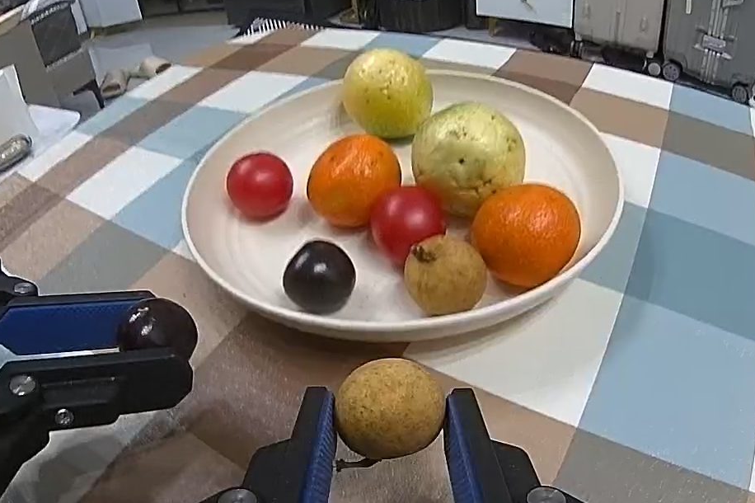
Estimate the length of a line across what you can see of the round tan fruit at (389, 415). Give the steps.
Real size ≈ 2.4 cm
Endpoints: (388, 358), (390, 459)
Size in the image = √((390 - 388)² + (459 - 358)²) = 101 px
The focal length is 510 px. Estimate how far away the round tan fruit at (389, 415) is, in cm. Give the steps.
Distance = focal length × real size / size in the image = 510 × 2.4 / 101 = 12.1 cm
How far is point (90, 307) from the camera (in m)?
0.138
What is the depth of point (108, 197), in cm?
28.0
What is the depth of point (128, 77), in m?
1.796
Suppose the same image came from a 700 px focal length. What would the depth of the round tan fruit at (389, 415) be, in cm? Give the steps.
Distance = focal length × real size / size in the image = 700 × 2.4 / 101 = 16.6 cm
